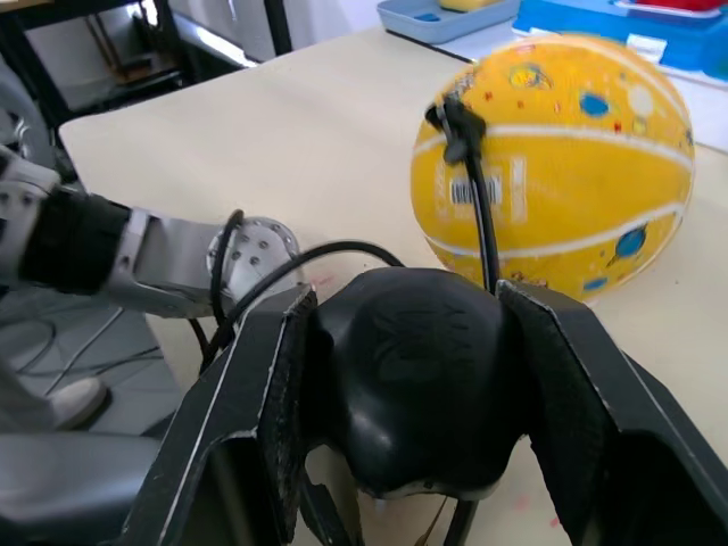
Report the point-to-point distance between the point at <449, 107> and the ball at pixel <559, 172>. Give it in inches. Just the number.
2.5

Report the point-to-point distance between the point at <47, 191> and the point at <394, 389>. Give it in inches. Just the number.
9.8

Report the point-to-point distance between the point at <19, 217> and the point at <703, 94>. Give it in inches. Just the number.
21.9

